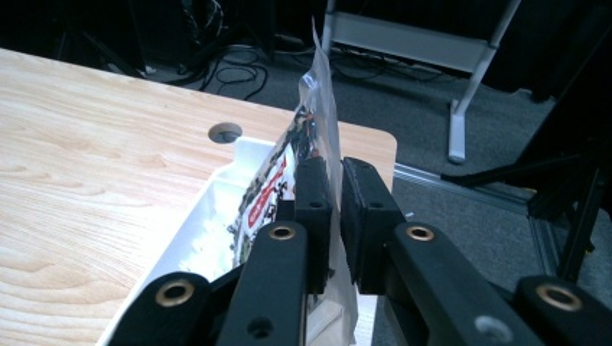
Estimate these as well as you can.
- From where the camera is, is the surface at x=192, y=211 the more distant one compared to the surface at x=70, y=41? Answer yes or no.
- No
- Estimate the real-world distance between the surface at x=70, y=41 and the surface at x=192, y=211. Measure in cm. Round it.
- Around 146 centimeters.
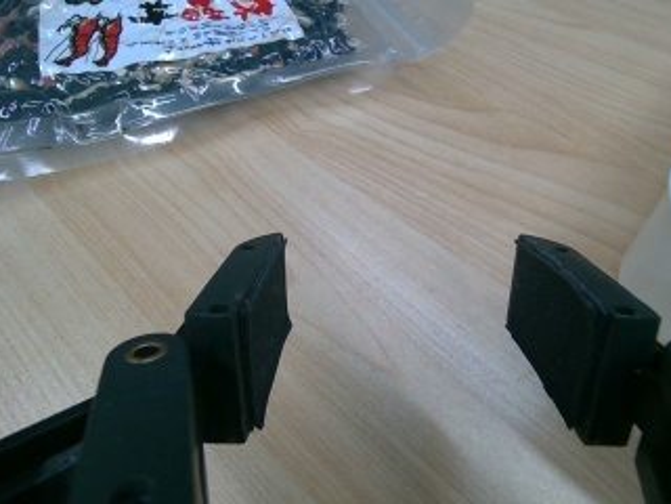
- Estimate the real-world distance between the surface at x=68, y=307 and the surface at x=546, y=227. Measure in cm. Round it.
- Around 17 centimeters.
